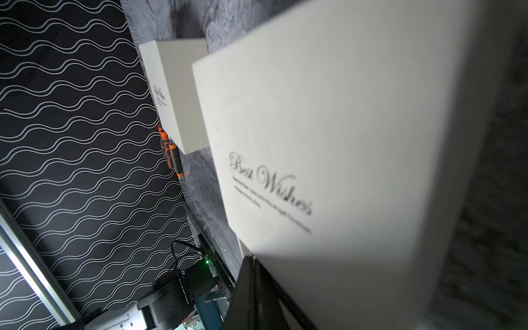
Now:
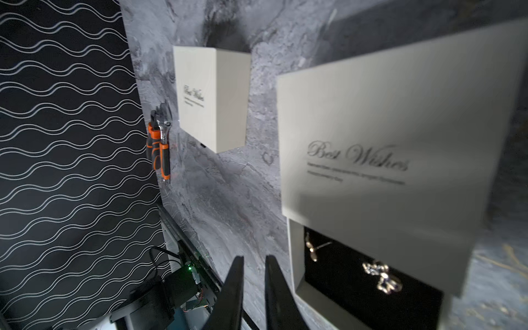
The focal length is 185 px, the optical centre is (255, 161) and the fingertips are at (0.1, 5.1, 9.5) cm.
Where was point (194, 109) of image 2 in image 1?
[163, 109]
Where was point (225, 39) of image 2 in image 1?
[186, 27]
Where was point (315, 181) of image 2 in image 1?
[241, 200]
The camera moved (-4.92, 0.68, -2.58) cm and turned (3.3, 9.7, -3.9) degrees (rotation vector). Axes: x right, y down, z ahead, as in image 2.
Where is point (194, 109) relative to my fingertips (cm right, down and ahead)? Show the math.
Match in image 1: (163, 109)
Lens distortion: small
With the camera's turn undone = (163, 109) rotated by (-3.3, -9.7, 3.9) degrees = (126, 108)
Shift in x = 126 - 194 = -68 px
Pixels from centre = 126 - 255 = -129 px
Depth = (focal length * move right - pixels from centre * move ahead) / shift = (185 * (-4.92) - (-129) * (-2.58)) / (-68) = (-910.2 - 332.82) / (-68) = -1243.02 / (-68) = 18.3 cm
Right of the camera ~ -6.1 cm
Down from the camera ~ -4.7 cm
Offset = (right, down, depth) - fingertips = (-6.1, -4.7, 18.3) - (0.1, 5.1, 9.5) = (-6.2, -9.8, 8.8) cm
Between the fingers? no
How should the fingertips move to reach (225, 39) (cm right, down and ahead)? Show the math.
Match in image 1: (186, 27)
Lens distortion: small
With the camera's turn undone = (186, 27) rotated by (-3.3, -9.7, 3.9) degrees = (161, 28)
Shift in x = 161 - 225 = -64 px
Pixels from centre = 161 - 255 = -94 px
Depth = (focal length * move right - pixels from centre * move ahead) / shift = (185 * (-4.92) - (-94) * (-2.58)) / (-64) = (-910.2 - 242.52) / (-64) = -1152.72 / (-64) = 18.0 cm
Right of the camera ~ -3.0 cm
Down from the camera ~ -11.1 cm
Offset = (right, down, depth) - fingertips = (-3.0, -11.1, 18.0) - (0.1, 5.1, 9.5) = (-3.1, -16.2, 8.5) cm
Between the fingers? no
